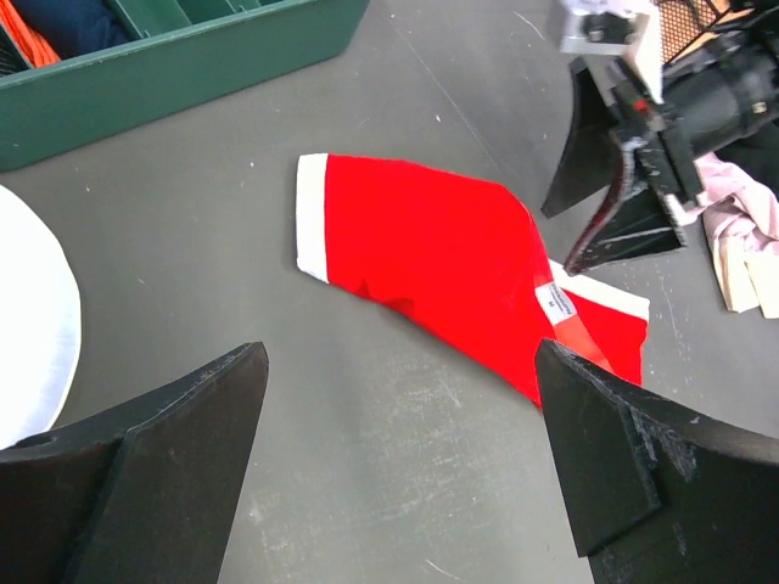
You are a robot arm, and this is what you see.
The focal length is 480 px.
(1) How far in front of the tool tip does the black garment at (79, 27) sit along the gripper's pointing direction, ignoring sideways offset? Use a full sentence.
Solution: The black garment at (79, 27) lies ahead of the gripper tips, along the gripper axis, by 7.9 in.
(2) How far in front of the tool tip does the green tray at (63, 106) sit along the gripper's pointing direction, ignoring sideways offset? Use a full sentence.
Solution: The green tray at (63, 106) lies ahead of the gripper tips, along the gripper axis, by 6.4 in.
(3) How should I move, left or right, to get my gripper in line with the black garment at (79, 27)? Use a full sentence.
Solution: Compared with the jaws, the black garment at (79, 27) is off to the left.
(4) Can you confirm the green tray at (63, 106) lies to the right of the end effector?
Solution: No.
